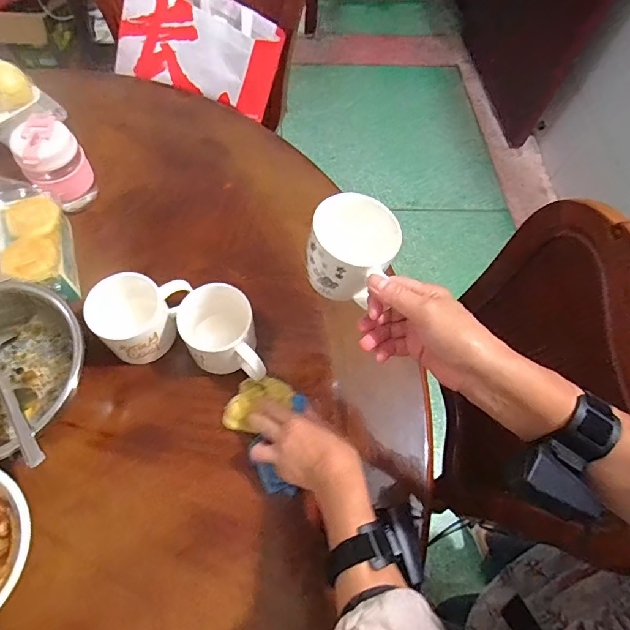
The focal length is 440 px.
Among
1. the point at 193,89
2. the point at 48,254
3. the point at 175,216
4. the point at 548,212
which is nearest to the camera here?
the point at 48,254

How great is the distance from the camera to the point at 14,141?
1.910 ft

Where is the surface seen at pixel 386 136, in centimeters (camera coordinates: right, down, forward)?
(36.3, -92.2, 221.5)

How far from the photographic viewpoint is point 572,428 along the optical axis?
33.4 centimetres

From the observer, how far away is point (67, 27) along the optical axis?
1947mm

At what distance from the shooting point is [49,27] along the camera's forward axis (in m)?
1.938

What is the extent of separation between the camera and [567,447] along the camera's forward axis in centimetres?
33.9

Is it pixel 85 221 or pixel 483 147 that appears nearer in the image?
pixel 85 221

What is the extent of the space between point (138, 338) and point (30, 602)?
0.965 feet

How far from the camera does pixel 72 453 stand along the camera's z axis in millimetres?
536

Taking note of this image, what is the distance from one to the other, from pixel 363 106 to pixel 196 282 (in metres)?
1.887

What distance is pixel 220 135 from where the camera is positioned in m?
0.765

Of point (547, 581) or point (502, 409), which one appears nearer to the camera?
point (502, 409)

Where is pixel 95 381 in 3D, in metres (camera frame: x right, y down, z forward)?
(-0.294, 0.087, 0.577)

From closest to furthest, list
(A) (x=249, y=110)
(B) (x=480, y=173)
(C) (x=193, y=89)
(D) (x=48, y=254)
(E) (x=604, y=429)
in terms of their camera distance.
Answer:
1. (E) (x=604, y=429)
2. (D) (x=48, y=254)
3. (C) (x=193, y=89)
4. (A) (x=249, y=110)
5. (B) (x=480, y=173)

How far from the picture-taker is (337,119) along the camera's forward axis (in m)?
2.151

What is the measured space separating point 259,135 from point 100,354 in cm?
48.2

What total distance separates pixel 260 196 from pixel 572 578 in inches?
27.25

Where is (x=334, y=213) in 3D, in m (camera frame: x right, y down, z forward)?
(0.018, -0.094, 0.397)

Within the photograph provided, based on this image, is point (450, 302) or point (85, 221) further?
point (85, 221)

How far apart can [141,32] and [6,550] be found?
0.889 metres

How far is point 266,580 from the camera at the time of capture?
0.503 metres

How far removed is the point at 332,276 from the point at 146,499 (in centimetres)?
36.1
